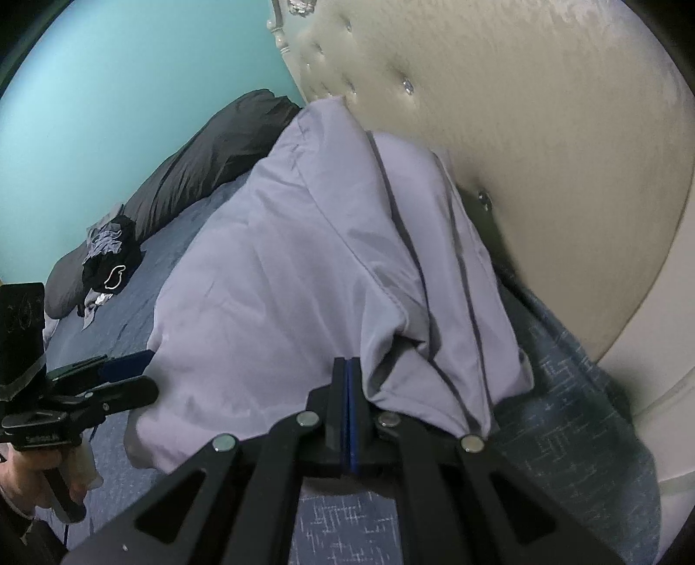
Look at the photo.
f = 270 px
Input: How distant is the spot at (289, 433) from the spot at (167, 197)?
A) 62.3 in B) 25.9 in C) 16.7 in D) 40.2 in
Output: D)
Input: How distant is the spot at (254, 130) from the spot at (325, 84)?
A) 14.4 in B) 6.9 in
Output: A)
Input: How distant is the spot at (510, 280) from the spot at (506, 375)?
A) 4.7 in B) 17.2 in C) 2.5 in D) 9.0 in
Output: A)
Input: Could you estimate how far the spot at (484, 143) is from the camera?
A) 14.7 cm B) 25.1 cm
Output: A)
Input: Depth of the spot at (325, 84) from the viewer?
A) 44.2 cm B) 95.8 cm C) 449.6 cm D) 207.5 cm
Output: A)
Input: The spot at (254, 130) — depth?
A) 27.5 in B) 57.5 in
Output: A)
